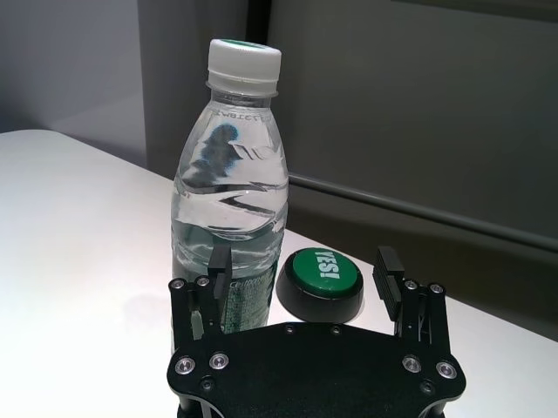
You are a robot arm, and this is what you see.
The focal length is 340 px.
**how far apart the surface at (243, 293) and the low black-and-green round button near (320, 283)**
Roughly 144mm

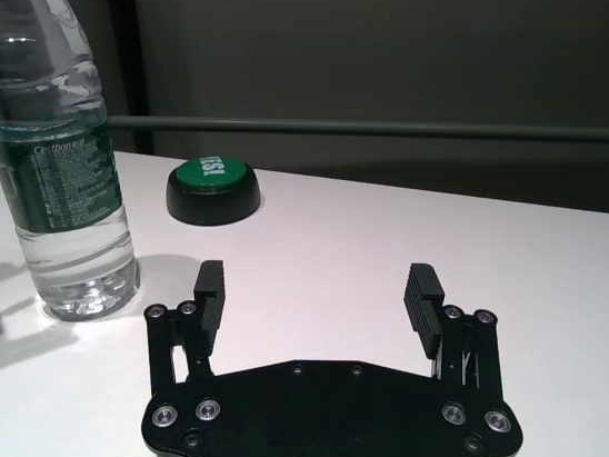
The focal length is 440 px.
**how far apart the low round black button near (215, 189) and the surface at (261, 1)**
Roughly 589mm

